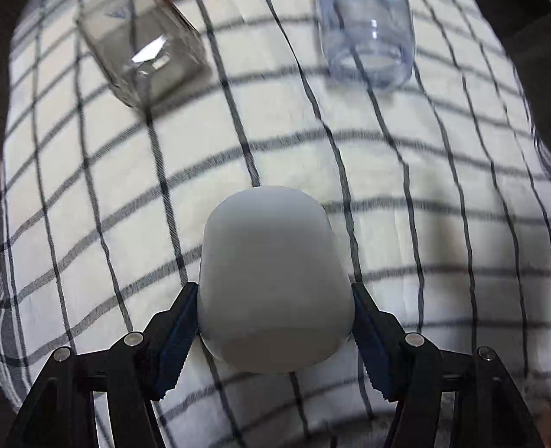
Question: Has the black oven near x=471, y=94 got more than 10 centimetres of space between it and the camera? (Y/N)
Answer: The camera can't see the black oven from here.

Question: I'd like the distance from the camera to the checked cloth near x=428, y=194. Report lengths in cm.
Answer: The depth is 18.2 centimetres.

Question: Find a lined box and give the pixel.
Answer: There isn't a lined box in this view.

